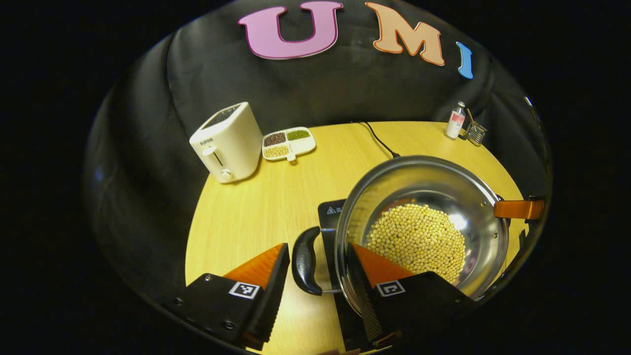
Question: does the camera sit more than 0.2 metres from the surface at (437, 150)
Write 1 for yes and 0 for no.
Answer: 1

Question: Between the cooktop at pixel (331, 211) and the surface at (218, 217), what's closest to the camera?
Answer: The cooktop at pixel (331, 211).

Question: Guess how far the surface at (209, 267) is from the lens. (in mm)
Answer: Approximately 201 millimetres.

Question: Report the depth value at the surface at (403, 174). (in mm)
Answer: Approximately 186 millimetres.

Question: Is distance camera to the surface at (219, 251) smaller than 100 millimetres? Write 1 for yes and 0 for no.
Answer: 0

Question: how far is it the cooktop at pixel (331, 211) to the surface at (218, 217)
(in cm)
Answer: Approximately 24.2 centimetres.

